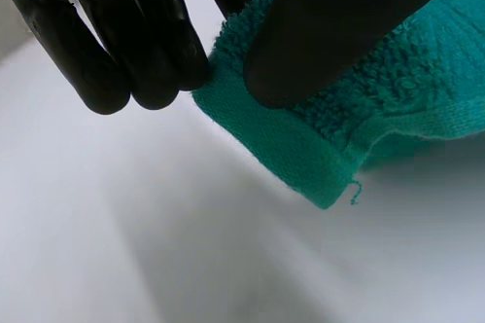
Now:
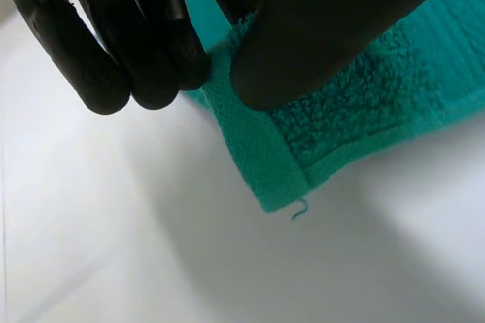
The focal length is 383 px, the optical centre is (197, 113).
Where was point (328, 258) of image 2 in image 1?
out of view
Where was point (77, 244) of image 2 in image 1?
out of view
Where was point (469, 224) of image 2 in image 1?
out of view
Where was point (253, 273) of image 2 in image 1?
out of view
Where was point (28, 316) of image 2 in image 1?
out of view
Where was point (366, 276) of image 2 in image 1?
out of view
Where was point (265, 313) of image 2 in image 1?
out of view
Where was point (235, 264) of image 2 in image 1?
out of view
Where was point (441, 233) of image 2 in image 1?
out of view
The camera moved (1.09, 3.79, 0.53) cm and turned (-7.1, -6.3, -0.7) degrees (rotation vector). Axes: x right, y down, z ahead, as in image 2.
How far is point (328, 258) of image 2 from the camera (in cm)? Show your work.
Same point in image 1: out of view, so can't triangulate
Estimated depth ~ 15.8 cm
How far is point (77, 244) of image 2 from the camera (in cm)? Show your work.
Same point in image 1: out of view, so can't triangulate
Estimated depth ~ 24.2 cm
